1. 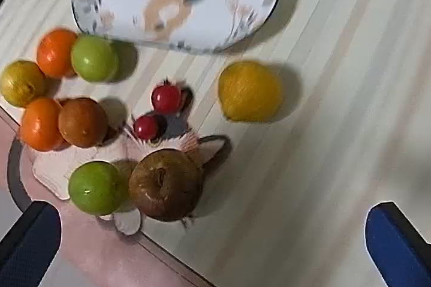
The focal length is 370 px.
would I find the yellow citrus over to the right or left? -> left
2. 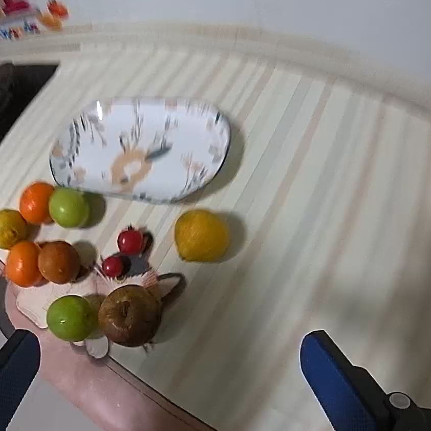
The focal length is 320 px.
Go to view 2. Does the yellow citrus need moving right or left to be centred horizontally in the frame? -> right
